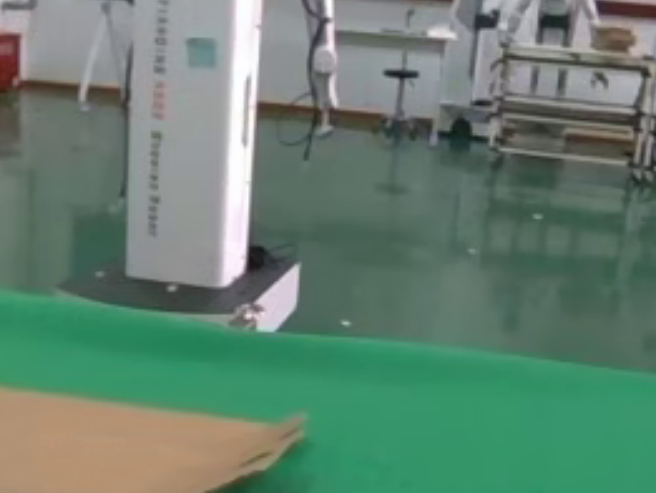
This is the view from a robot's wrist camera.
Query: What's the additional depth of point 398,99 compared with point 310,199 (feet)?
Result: 5.7 feet.
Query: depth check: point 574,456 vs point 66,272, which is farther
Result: Point 66,272.
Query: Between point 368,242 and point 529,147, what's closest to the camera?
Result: Point 368,242.
